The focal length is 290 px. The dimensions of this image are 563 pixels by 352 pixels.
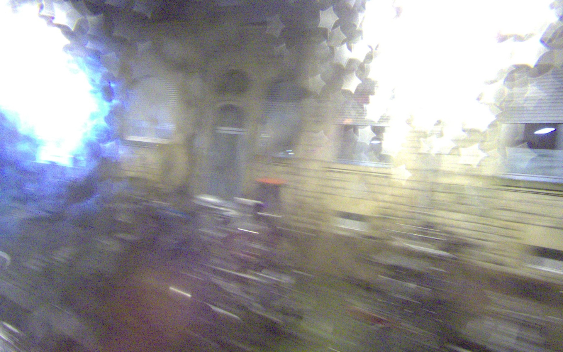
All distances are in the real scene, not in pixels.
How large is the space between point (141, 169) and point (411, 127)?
7688 mm

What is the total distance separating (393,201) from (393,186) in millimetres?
305

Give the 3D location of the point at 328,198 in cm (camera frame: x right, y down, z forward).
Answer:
(111, 33, 699)

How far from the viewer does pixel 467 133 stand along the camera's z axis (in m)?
5.66

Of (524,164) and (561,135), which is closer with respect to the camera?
(524,164)

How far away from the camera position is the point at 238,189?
8.26 m

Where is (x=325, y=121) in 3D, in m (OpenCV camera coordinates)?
(1.06, -1.49, 7.12)

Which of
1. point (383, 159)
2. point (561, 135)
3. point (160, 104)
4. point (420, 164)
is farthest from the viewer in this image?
point (561, 135)

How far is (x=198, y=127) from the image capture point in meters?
8.39

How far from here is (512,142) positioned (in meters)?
5.47

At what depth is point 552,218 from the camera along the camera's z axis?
4913 millimetres

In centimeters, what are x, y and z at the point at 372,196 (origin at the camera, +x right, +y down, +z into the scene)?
(204, 27, 657)

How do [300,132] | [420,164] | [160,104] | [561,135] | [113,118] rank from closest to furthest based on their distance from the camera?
[113,118]
[420,164]
[300,132]
[160,104]
[561,135]

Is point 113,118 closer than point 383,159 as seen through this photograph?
Yes

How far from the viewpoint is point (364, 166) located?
6.99 metres

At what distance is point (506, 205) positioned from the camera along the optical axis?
5.22 m

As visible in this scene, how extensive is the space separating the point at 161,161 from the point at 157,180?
1.90 feet

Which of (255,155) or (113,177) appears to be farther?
(255,155)

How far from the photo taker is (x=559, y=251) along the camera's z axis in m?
4.92

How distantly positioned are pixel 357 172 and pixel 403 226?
1.50 m

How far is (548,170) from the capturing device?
5.21m

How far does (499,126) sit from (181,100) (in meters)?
7.83

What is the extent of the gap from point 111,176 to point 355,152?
536 centimetres
